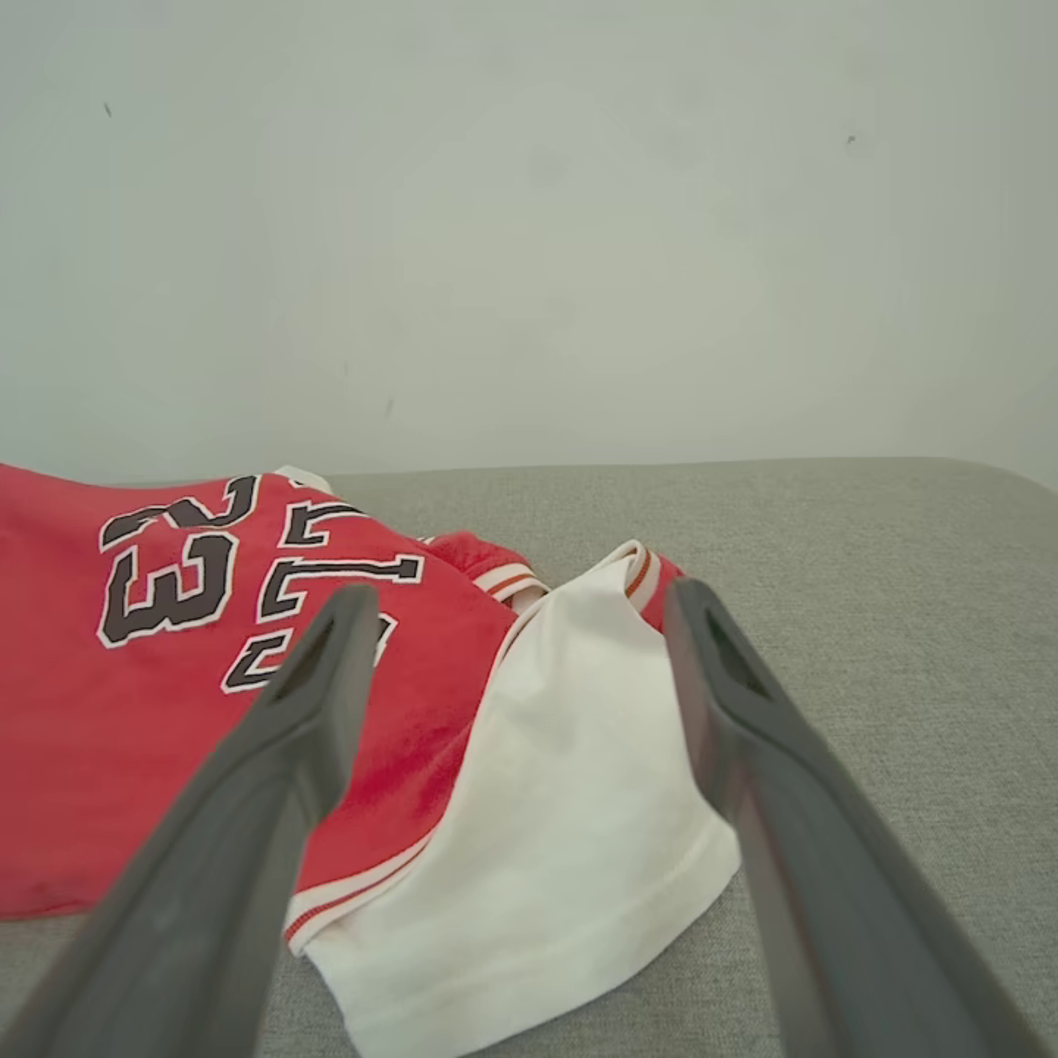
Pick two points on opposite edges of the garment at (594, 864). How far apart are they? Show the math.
Physical size ≈ 7.8 cm
Endpoints: (460, 769), (685, 928)
Size in pixels = √((685 - 460)² + (928 - 769)²) = 276 px
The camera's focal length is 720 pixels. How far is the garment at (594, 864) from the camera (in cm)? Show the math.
Distance from the camera = focal length · physical size / size in pixels = 720 · 7.8 / 276 = 20.3 cm
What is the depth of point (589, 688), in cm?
22.2
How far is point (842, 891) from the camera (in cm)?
6.5
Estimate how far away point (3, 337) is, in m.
0.621
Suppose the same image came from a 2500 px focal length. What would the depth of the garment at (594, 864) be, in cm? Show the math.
Distance from the camera = focal length · physical size / size in pixels = 2500 · 7.8 / 276 = 70.7 cm
